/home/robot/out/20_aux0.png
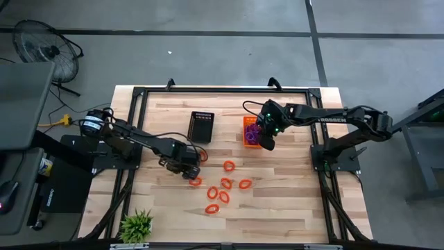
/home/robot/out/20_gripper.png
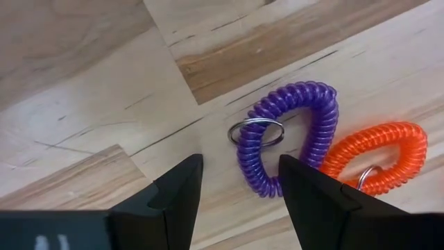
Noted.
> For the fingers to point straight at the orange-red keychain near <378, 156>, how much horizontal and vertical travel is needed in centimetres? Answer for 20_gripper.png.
6.8 to the right and 0.3 up
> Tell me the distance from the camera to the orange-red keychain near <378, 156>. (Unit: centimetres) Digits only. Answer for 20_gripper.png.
11.3
